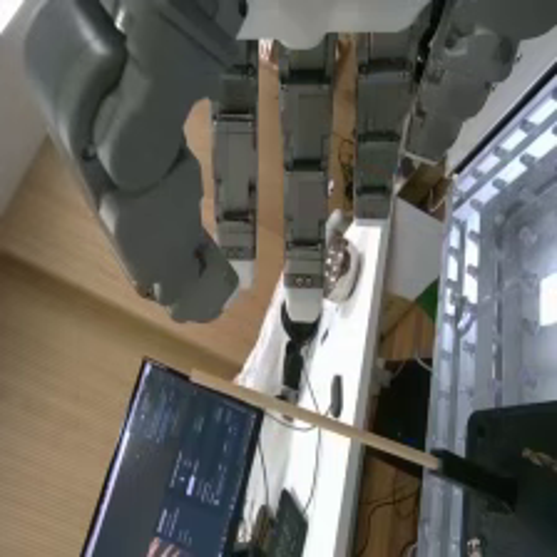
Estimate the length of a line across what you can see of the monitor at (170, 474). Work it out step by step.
Real span ≈ 32.0 cm
Edges: (115, 457), (243, 498)
Span in the image = sqrt((243 - 115)^2 + (498 - 457)^2) = 134 px
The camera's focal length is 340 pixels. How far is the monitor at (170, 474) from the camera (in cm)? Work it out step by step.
Distance = focal length * real span / span in the image = 340 * 32.0 / 134 = 81.2 cm
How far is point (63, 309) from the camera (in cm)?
244.2
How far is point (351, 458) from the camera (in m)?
0.54
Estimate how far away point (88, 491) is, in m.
2.22
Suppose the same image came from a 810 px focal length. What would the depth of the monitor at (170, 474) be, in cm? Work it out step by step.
Distance = focal length * real span / span in the image = 810 * 32.0 / 134 = 193.4 cm
